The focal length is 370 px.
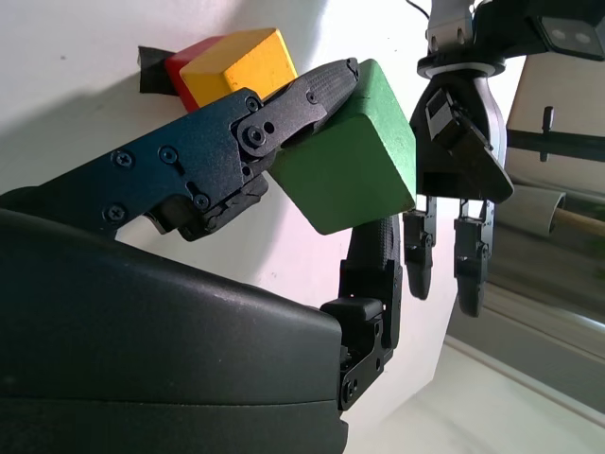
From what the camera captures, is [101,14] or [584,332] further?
[584,332]

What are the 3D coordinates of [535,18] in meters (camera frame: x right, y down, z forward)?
(0.148, -0.138, 0.243)

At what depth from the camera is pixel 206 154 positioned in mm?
82

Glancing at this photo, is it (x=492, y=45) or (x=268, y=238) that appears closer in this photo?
(x=492, y=45)

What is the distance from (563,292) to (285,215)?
176.8 centimetres

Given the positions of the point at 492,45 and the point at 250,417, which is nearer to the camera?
the point at 250,417

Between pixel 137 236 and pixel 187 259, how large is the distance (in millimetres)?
50

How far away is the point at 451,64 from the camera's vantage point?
289 millimetres

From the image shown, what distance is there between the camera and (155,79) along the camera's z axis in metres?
0.254

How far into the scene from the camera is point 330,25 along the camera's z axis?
1.100ft

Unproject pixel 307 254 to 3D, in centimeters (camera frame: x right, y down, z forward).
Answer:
(-0.3, 3.1, 42.6)

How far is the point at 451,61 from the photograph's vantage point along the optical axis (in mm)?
289

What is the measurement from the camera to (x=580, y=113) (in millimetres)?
1595

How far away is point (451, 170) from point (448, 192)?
0.018m

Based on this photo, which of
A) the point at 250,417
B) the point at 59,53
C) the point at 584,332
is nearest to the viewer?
the point at 250,417

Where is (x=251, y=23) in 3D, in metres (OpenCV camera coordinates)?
(-0.045, -0.159, 0.287)

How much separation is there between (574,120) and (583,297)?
0.776 metres

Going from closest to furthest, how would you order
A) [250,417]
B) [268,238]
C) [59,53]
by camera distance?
[250,417] → [59,53] → [268,238]

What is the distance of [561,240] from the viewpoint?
1633mm

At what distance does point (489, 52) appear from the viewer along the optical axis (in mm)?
278

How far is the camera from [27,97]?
210mm

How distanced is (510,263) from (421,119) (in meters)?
1.770

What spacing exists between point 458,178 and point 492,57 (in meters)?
0.094
